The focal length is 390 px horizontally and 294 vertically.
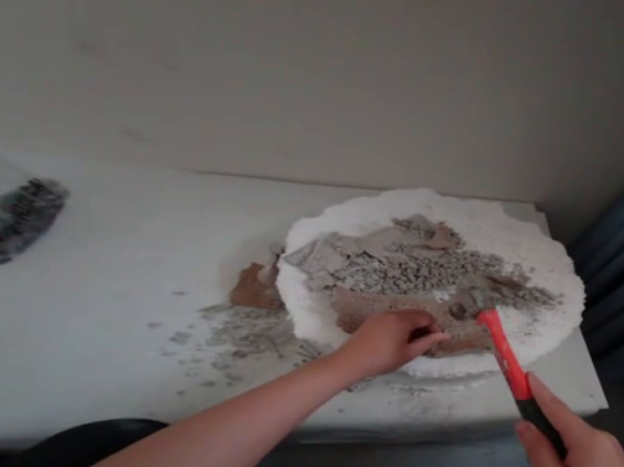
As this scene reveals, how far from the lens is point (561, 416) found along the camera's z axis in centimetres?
20.7

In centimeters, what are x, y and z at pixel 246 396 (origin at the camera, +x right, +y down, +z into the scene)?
(-6.1, 18.1, 34.0)

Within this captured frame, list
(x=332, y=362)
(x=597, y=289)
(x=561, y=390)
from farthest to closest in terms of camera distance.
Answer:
(x=597, y=289), (x=561, y=390), (x=332, y=362)

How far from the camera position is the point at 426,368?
40.7cm

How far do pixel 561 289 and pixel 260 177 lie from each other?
0.639m

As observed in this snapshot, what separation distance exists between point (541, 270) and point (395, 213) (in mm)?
260

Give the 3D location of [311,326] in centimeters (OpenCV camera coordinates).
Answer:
(-0.7, 14.1, 47.0)

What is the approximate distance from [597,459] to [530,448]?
1.90 inches

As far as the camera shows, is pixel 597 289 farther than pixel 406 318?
Yes

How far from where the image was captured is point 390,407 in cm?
46.6

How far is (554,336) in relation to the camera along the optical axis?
1.401 feet

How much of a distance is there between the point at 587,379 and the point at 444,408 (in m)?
0.235

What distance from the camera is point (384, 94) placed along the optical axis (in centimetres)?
95.5

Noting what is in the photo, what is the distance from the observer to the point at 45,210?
81.1 centimetres

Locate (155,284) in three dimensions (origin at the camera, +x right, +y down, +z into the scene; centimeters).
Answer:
(-21.8, 10.7, 68.2)

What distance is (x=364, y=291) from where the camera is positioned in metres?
0.508

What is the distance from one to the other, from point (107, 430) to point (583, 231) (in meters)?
0.924

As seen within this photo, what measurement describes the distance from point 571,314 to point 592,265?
0.419 metres

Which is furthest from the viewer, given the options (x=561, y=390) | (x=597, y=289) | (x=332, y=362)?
(x=597, y=289)

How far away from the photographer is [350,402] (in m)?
0.479

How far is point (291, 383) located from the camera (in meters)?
0.351

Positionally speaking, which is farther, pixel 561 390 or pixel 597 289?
pixel 597 289
